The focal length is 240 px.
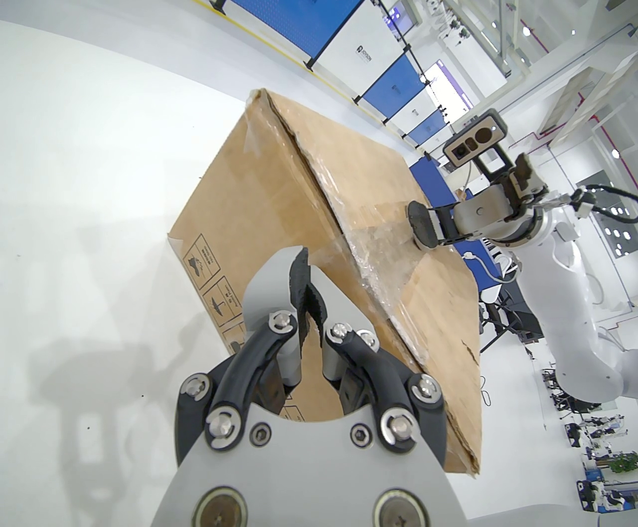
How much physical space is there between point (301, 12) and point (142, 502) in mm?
3773

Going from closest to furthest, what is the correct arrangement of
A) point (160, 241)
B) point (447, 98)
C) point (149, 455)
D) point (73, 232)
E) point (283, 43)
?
point (149, 455) → point (73, 232) → point (160, 241) → point (283, 43) → point (447, 98)

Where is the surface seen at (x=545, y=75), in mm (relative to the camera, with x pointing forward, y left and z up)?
(4094, -4610, 3785)

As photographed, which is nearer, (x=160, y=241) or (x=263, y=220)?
(x=263, y=220)

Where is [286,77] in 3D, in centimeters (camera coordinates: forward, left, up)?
(245.0, 24.3, 203.4)

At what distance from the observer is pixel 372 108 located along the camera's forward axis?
4.301m

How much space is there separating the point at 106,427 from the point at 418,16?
23.042 feet

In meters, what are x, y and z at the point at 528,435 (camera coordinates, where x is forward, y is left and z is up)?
(3.299, -3.327, -2.528)

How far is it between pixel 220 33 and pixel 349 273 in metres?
2.739

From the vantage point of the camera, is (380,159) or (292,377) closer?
(292,377)

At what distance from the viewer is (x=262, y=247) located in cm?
15.9

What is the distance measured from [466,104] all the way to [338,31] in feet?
12.466

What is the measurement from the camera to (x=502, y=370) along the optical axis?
361.3cm

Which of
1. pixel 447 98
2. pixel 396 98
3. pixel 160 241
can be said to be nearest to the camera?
pixel 160 241

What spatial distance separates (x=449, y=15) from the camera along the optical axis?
4389mm

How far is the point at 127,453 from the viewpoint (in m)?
0.142

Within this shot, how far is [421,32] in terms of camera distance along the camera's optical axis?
455.8 centimetres

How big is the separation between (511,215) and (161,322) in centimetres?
34.4

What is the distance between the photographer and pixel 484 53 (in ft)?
14.988

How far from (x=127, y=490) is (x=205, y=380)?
0.144 m

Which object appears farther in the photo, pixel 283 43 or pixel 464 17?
pixel 464 17

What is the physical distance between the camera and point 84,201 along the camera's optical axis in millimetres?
185

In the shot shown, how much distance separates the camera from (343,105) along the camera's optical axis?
3487 mm
